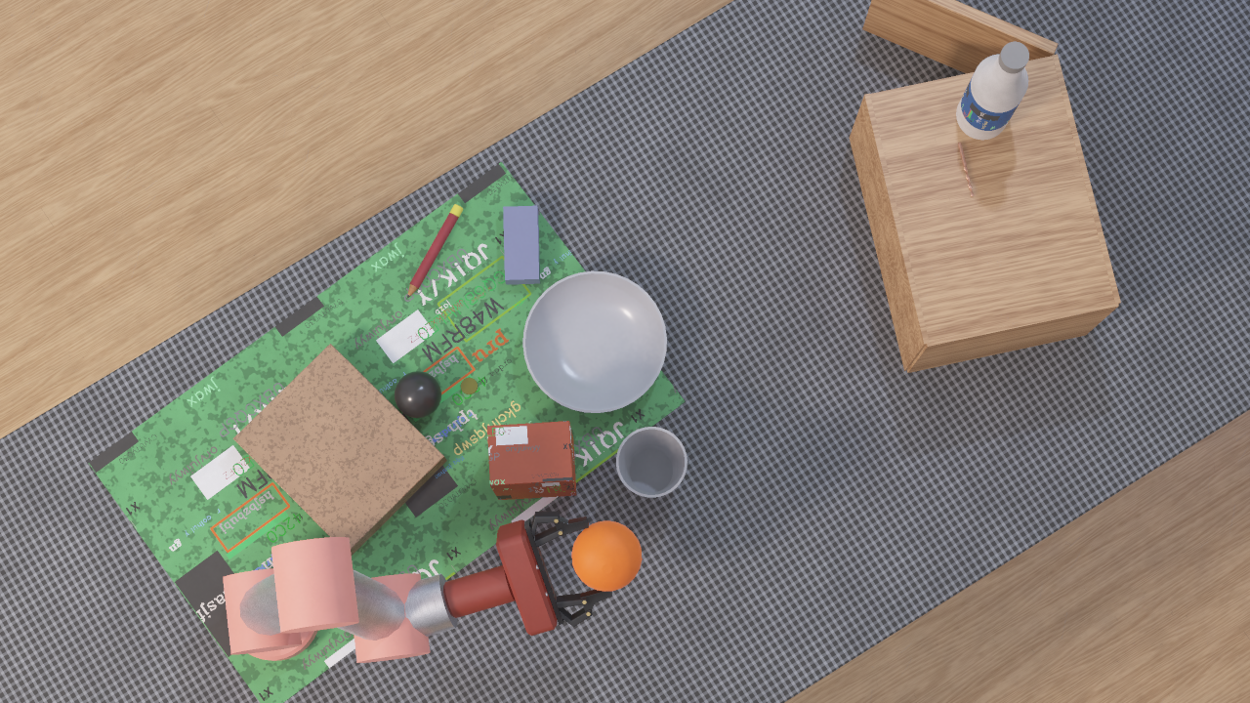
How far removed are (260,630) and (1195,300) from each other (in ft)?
3.909

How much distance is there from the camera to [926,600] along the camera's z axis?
2.689m

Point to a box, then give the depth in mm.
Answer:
(531,460), 2555 mm

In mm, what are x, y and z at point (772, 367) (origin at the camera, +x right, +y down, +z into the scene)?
(180, 20, 2737)

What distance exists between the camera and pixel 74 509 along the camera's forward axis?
271.4 cm

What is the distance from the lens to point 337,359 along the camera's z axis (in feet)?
8.837

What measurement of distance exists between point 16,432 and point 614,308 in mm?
743

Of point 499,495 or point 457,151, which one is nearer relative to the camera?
point 499,495

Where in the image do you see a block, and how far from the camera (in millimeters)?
(521, 245), 2733 millimeters

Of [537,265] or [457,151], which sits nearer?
[537,265]

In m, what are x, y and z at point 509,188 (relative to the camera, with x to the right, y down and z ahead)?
(-0.143, -0.201, 2.775)

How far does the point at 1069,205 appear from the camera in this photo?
2573 millimetres

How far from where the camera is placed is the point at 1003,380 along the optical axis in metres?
2.733

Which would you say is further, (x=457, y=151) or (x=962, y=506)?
(x=457, y=151)

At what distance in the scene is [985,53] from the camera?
8.846 feet

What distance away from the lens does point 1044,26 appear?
280.7 cm

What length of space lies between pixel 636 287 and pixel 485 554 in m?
0.369

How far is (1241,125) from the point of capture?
278.4 cm

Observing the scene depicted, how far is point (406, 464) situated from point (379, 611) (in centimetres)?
29.7
